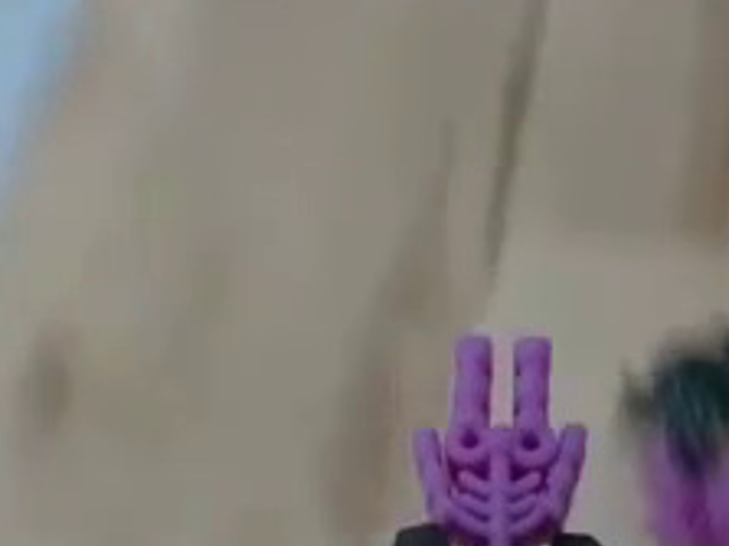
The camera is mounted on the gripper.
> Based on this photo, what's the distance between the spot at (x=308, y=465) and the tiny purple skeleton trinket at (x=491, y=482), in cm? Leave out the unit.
8.6
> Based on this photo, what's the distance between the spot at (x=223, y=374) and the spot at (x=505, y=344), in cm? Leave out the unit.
5.3
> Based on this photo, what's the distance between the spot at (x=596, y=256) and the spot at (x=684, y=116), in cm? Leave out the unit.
3.6
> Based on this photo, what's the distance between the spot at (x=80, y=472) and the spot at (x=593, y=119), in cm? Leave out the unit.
12.1
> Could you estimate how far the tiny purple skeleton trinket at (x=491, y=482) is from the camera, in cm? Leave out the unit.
10.6
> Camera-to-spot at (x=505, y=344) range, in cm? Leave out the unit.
19.3
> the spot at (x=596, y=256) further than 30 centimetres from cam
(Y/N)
N.
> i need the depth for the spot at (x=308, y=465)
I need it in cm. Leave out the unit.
18.8
